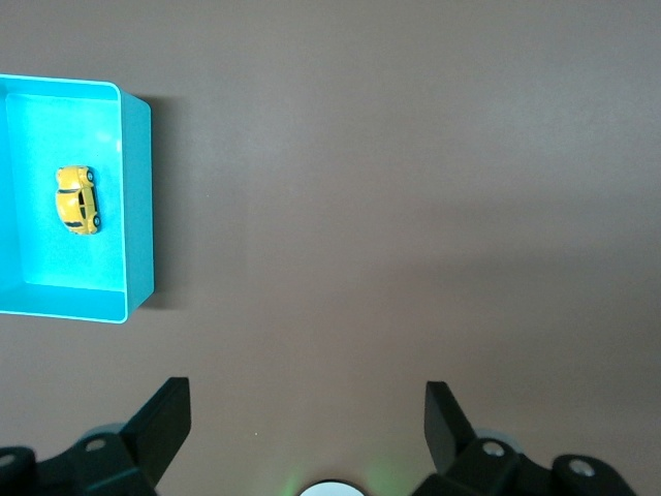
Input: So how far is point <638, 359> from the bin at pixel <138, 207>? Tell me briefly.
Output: I get 82.4 cm.
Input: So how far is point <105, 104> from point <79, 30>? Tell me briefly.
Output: I get 10.8 cm.
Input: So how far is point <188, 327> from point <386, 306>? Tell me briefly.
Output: I get 33.0 cm.
